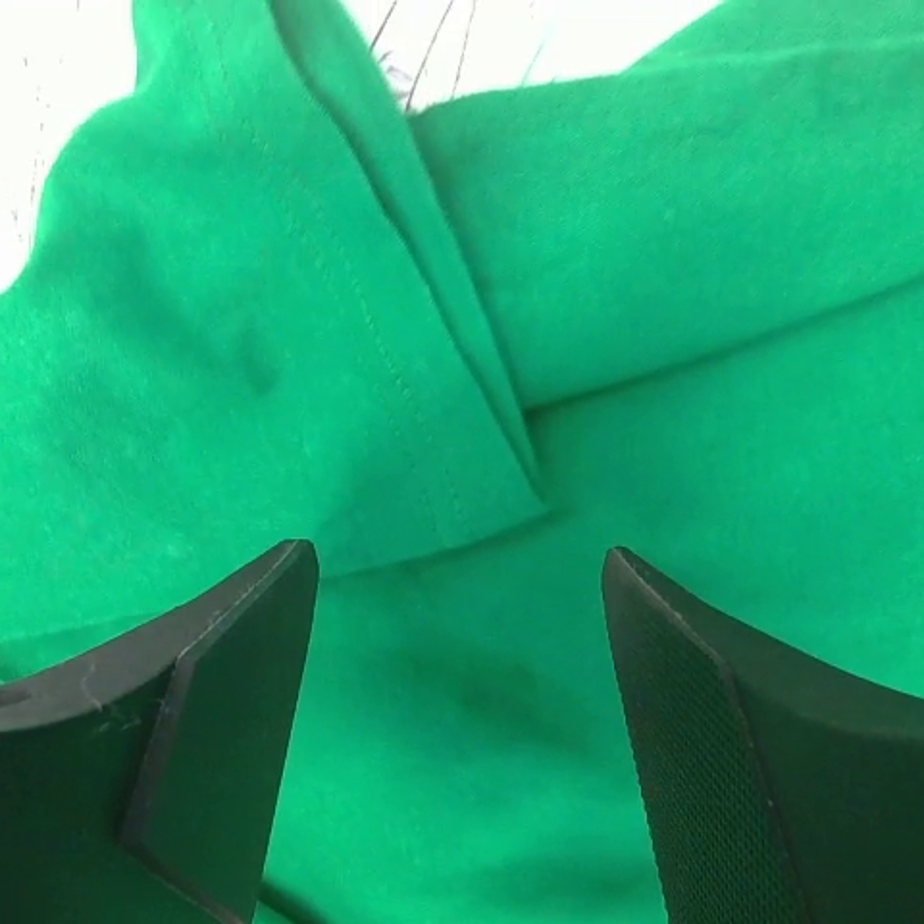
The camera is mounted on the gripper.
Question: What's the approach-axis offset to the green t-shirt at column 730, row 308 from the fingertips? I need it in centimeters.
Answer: 2.6 cm

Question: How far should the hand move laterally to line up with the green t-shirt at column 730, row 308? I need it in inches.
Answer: Right 1.9 in

